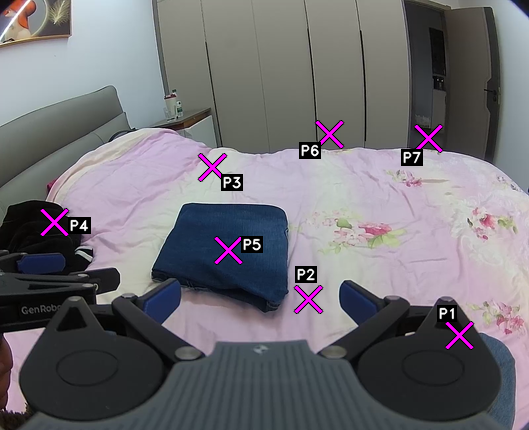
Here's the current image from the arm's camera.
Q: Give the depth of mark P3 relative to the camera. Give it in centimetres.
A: 94.8 centimetres
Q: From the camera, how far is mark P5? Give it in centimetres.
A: 47.8 centimetres
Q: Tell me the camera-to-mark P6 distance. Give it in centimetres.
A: 200.2 centimetres
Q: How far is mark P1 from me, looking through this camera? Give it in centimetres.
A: 5.2 centimetres
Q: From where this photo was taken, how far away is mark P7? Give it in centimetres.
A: 341.0 centimetres
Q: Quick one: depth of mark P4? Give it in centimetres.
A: 51.0 centimetres
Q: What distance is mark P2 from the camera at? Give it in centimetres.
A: 40.3 centimetres
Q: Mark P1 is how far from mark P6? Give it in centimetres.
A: 217.2 centimetres
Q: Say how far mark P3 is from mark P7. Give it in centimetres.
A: 412.6 centimetres
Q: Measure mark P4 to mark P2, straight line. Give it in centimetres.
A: 68.6 centimetres
